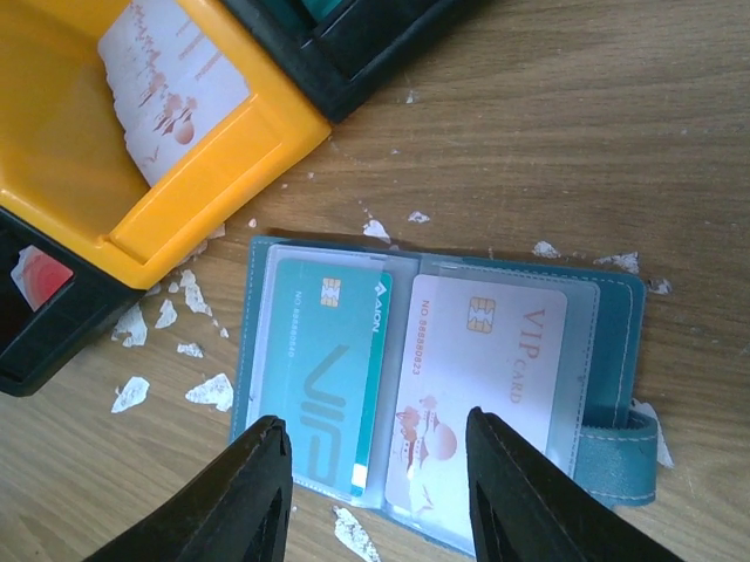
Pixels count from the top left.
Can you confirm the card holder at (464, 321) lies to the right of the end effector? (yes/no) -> yes
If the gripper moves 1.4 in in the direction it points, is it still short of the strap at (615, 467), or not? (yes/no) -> no
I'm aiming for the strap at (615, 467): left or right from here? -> right
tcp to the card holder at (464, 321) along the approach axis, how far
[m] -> 0.063
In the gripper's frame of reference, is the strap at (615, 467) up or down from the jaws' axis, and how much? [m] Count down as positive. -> 0.033
